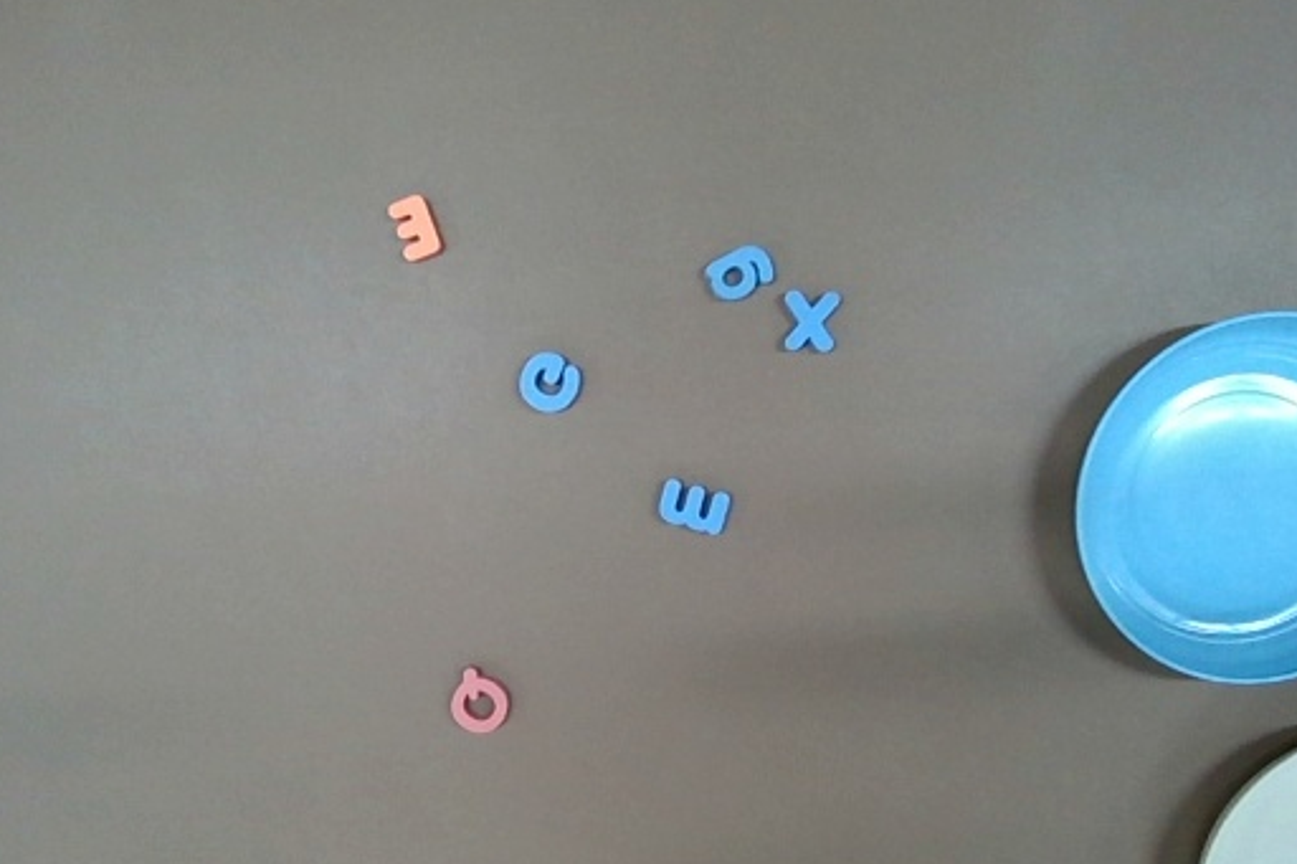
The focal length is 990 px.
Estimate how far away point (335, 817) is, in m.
0.589
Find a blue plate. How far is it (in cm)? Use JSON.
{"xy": [1240, 475], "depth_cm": 53.5}
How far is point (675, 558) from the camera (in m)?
0.558
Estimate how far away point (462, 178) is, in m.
0.530
